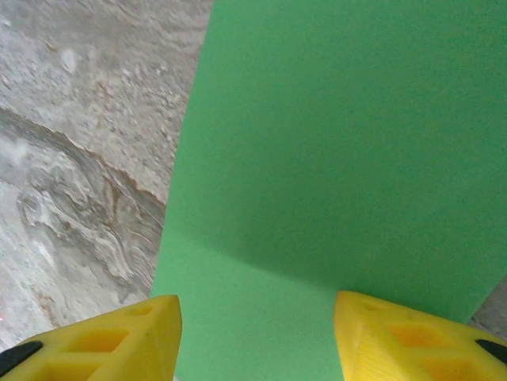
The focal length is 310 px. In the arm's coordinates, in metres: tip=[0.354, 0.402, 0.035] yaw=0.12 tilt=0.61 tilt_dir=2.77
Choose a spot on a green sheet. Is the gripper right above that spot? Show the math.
Green sheet: pixel (342, 156)
Going straight down, the gripper lands at: (279, 289)
Gap right in the picture ≈ 0.021 m
Gap up in the picture ≈ 0.045 m
Picture right, in the arm's axes = (cos(yaw), sin(yaw)) = (cos(0.12), sin(0.12)) = (0.993, 0.120)
Picture up, in the arm's axes = (-sin(yaw), cos(yaw)) = (-0.120, 0.993)
Move = gap right × picture right + gap up × picture up = 0.021 × (0.993, 0.120) + 0.045 × (-0.120, 0.993) = (0.015, 0.047) m
Target = tip + move = (0.354, 0.402) + (0.015, 0.047) = (0.369, 0.449) m
Length of the move = √(0.015² + 0.047²) = 0.049 m
Lined up (within 0.02 m)? 0.049 ≥ 0.02, so no
